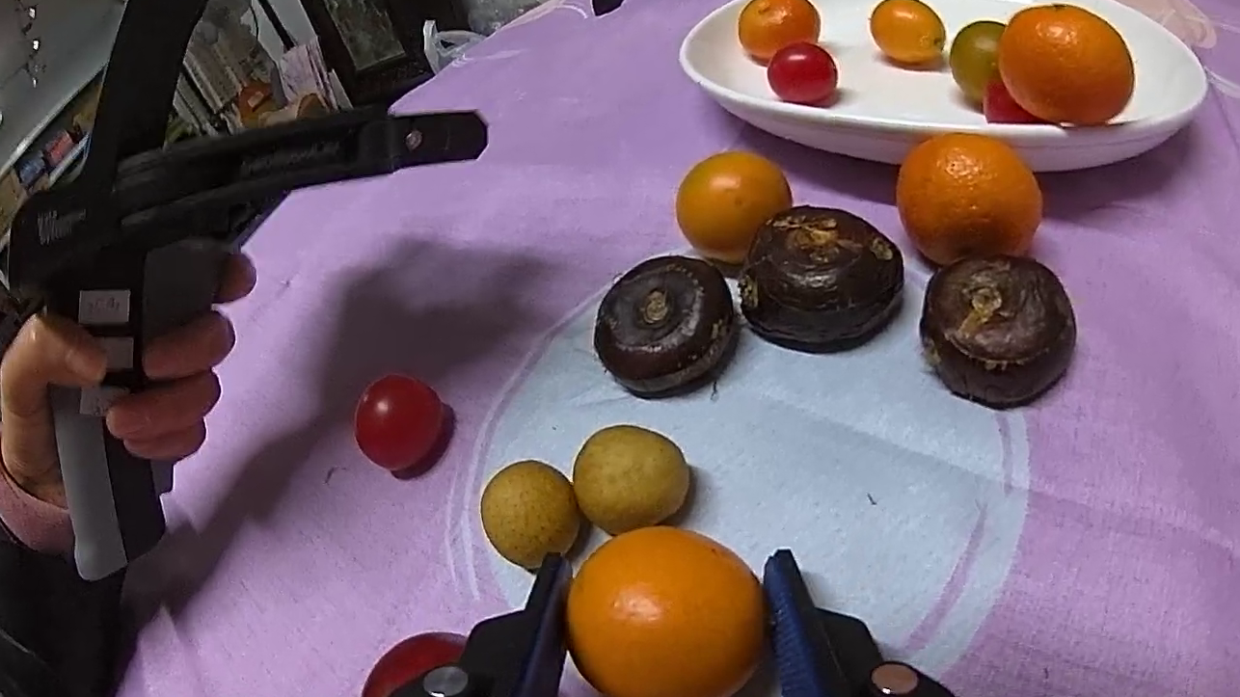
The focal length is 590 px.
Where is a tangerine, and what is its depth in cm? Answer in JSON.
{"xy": [667, 613], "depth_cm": 9.7}
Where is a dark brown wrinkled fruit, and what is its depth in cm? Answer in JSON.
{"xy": [999, 326], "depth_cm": 12.4}
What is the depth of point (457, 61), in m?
0.467
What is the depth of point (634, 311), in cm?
16.6
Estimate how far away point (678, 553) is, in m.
0.104
